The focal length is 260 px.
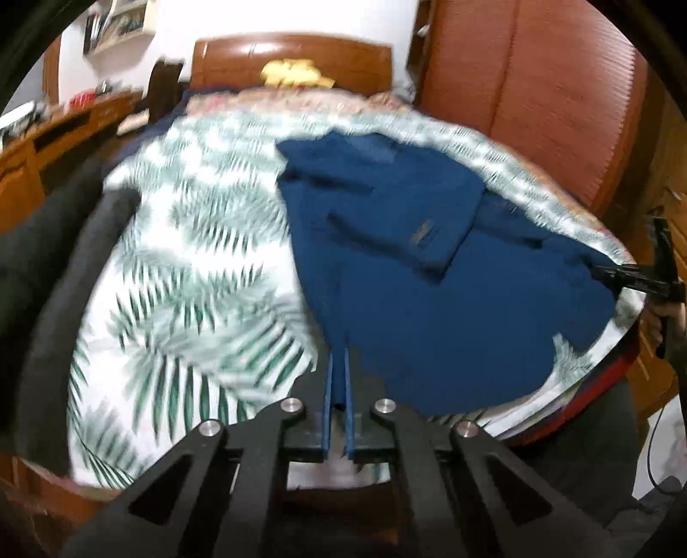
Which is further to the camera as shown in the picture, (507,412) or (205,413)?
(507,412)

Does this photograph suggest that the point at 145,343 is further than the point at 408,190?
No

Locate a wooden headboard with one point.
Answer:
[292,56]

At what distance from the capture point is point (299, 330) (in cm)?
18.5

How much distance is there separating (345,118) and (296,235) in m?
0.87

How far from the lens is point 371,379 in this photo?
3.73 inches

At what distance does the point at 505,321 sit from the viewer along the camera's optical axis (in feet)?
0.69

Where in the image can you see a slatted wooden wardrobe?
(536,86)

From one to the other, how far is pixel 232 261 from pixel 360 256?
125mm

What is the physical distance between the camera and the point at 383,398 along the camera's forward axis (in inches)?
3.29

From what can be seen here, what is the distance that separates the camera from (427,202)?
0.35m

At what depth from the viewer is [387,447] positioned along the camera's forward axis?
2.51 inches

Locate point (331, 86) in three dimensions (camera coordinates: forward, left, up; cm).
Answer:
(138.0, 6.5, 130.6)

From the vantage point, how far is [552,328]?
0.21 metres

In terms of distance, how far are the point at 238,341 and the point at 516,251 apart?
1.184 feet

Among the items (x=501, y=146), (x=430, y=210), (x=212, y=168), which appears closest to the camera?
(x=430, y=210)

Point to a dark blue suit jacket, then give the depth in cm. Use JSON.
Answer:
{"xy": [429, 274], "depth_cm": 24.4}

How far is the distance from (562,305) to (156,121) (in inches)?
59.39

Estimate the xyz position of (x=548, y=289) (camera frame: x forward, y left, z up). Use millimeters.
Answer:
(255, -257, -5)

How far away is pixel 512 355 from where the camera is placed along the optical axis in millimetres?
184
